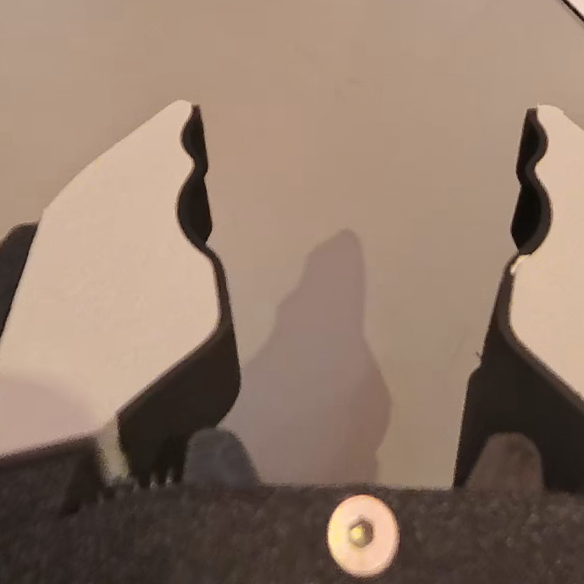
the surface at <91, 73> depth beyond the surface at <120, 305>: 0.131 metres
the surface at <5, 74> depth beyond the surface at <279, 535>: 0.146 metres
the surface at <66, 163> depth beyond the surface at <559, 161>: 0.101 metres
